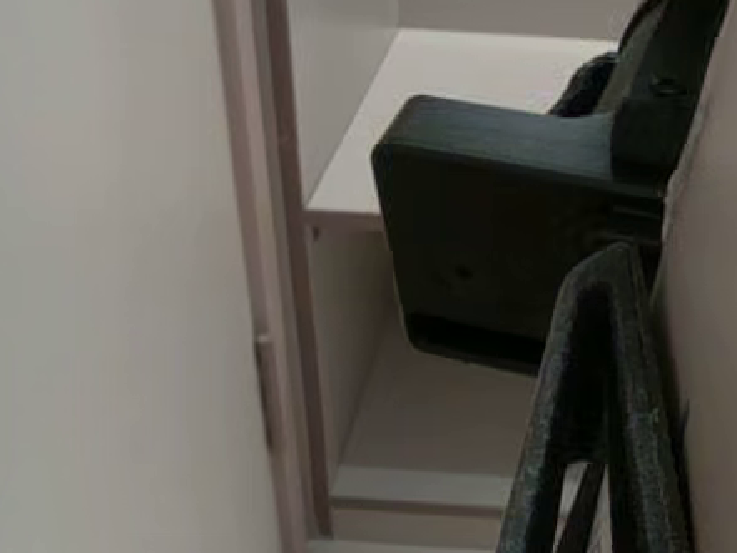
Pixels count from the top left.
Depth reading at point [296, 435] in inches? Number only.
42.4
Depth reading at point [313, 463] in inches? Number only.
44.8
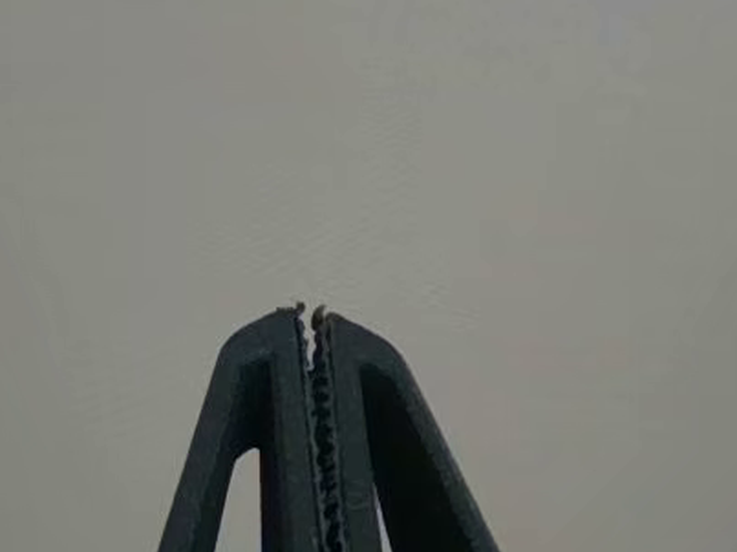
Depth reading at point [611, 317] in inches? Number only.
19.4
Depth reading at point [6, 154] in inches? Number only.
16.9
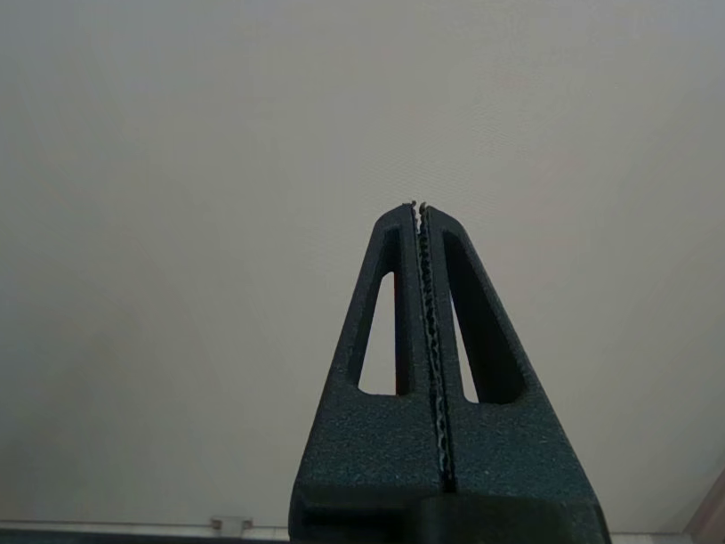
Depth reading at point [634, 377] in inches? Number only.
23.4
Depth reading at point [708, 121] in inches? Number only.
16.8
